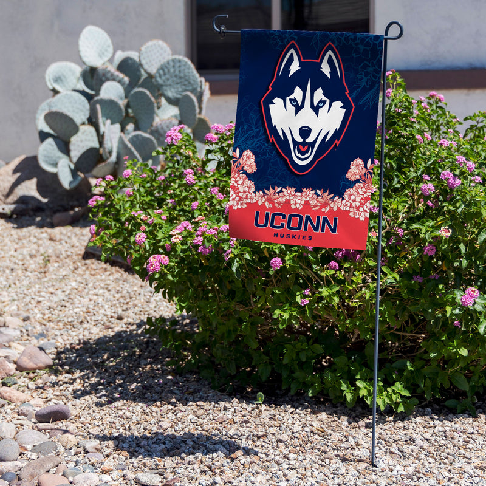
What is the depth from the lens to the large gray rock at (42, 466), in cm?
273.4
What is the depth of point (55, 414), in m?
3.215
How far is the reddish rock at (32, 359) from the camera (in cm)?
386.9
